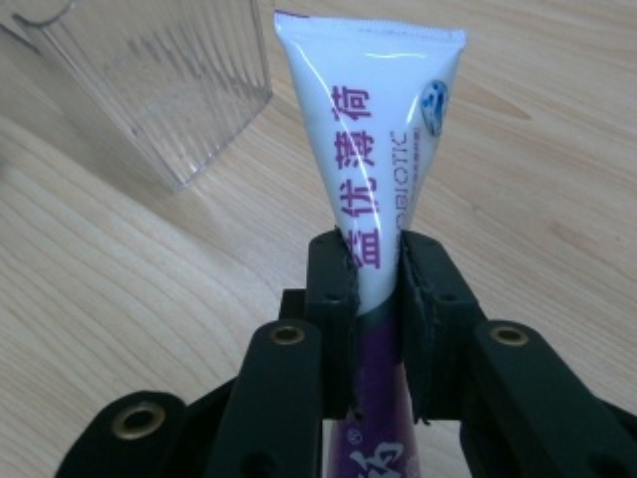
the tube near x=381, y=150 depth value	3 in
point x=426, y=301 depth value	3 in
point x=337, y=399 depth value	3 in
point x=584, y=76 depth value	9 in
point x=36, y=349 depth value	8 in
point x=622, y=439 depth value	2 in
